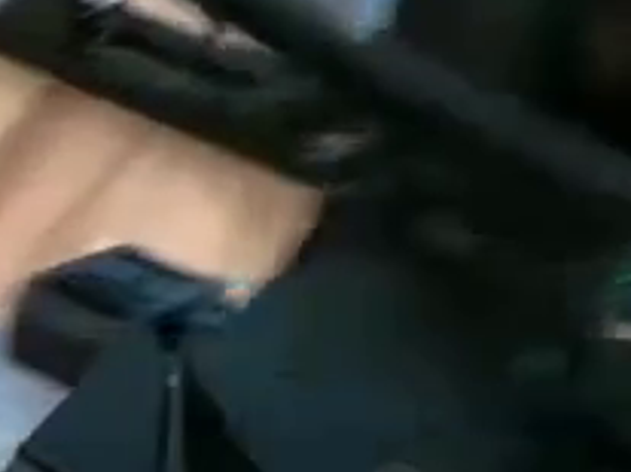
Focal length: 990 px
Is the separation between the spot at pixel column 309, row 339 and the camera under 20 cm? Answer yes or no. Yes
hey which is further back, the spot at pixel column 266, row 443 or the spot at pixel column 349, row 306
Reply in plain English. Looking at the spot at pixel column 266, row 443 and the spot at pixel column 349, row 306, the one further back is the spot at pixel column 349, row 306.
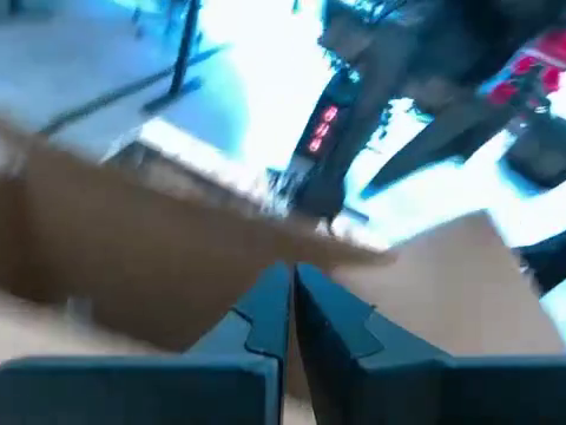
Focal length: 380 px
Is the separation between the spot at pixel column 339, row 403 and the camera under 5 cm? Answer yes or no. No
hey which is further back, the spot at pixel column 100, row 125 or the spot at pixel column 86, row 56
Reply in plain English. Looking at the spot at pixel column 100, row 125 and the spot at pixel column 86, row 56, the one further back is the spot at pixel column 86, row 56.
